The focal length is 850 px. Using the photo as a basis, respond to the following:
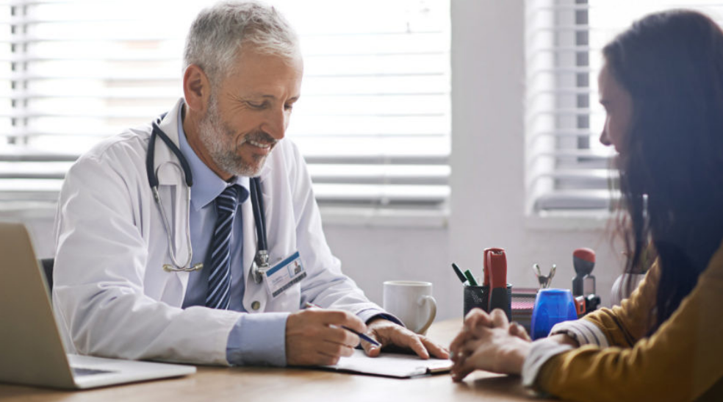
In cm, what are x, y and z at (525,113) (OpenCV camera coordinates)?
(49, -26, 252)

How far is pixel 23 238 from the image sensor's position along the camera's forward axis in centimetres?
113

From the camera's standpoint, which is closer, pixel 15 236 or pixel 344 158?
pixel 15 236

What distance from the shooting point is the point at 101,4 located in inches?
116

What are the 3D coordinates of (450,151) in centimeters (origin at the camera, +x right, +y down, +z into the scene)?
(27, -15, 259)

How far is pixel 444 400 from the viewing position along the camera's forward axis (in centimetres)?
117

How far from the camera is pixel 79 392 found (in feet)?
3.87

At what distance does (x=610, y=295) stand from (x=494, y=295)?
62 cm

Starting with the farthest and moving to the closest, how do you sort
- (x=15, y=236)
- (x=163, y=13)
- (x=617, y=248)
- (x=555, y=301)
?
(x=163, y=13) > (x=617, y=248) > (x=555, y=301) > (x=15, y=236)

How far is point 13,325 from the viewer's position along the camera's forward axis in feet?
3.92

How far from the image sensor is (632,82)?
1.30m

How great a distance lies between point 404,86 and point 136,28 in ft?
3.16

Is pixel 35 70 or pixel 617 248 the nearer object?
pixel 617 248

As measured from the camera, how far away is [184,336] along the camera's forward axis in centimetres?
142

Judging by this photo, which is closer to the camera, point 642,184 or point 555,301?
point 642,184

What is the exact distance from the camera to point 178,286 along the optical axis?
1.80 meters

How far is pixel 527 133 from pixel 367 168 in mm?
532

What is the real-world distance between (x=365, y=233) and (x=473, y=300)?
967 millimetres

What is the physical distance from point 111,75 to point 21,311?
1.92 meters

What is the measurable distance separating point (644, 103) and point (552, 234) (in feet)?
4.10

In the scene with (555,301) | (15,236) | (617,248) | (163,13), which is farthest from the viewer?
(163,13)

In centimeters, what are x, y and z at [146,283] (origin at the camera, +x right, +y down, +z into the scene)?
(-45, 17, 178)

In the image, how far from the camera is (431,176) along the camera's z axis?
2.69 m
